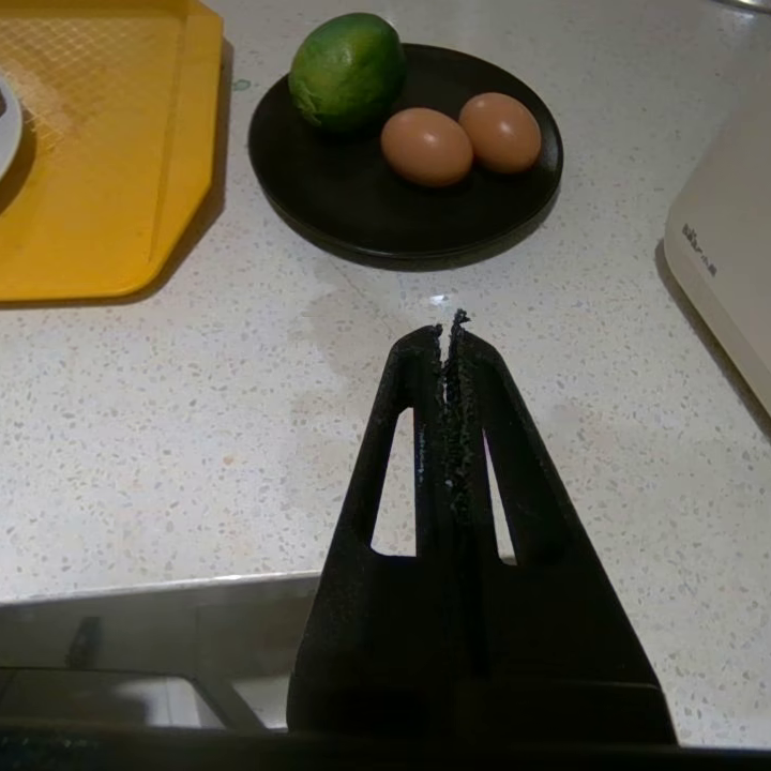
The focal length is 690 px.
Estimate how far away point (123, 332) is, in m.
0.382
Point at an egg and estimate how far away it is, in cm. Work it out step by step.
Location: (427, 148)
Edge pixels: (382, 136), (471, 158)
Span in pixels = sqrt((471 - 382)^2 + (158 - 136)^2) = 92 px
Physical span: about 5.6 cm
Distance from the camera = focal length * physical span / span in pixels = 690 * 5.6 / 92 = 42.0 cm
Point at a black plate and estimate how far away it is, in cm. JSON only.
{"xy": [379, 217], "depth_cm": 42.5}
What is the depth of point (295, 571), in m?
0.322
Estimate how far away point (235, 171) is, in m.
0.449
